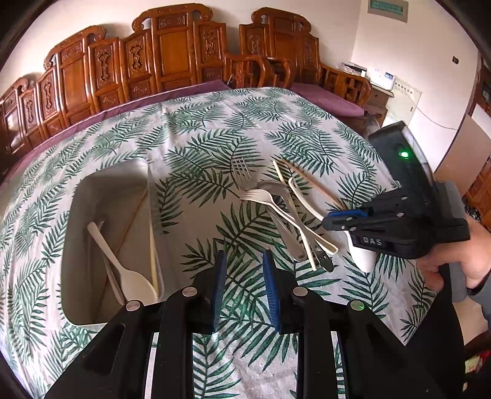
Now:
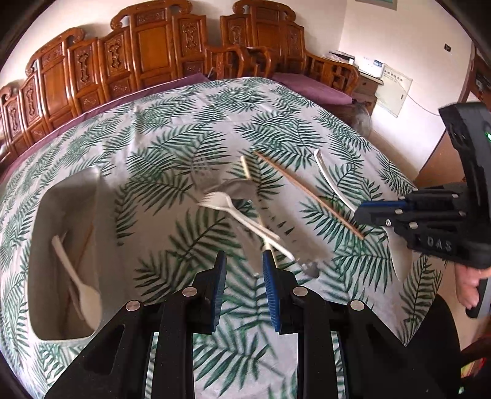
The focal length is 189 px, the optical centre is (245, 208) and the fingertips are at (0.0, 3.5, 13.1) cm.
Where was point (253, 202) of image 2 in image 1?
[287, 200]
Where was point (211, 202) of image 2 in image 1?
[254, 197]
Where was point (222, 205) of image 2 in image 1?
[264, 200]
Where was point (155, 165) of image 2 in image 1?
[194, 164]
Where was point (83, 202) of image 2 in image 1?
[118, 193]
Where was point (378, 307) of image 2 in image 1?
[392, 292]
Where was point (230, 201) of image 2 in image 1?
[270, 197]
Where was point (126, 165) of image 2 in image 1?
[164, 161]
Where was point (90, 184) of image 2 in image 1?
[135, 176]
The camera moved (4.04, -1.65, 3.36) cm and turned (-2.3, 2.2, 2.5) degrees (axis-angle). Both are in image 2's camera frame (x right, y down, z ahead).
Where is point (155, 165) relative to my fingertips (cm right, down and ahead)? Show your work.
Match in image 1: (194, 164)
Lens distortion: too large to triangulate
Estimated depth ≈ 26.6 cm
Right of the camera ≈ -14.1 cm
Down from the camera ≈ -6.7 cm
Offset = (right, down, depth) − fingertips = (-14.1, -6.7, 26.6) − (0.0, 3.5, 13.1) = (-14.1, -10.2, 13.5) cm
If I closed now, would that point be between the fingertips? no
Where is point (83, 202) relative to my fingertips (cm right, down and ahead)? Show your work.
Match in image 1: (118, 193)
Lens distortion: too large to triangulate
Estimated depth ≈ 20.7 cm
Right of the camera ≈ -24.4 cm
Down from the camera ≈ -1.0 cm
Offset = (right, down, depth) − fingertips = (-24.4, -1.0, 20.7) − (0.0, 3.5, 13.1) = (-24.4, -4.5, 7.6) cm
If I closed now, would that point be between the fingertips? no
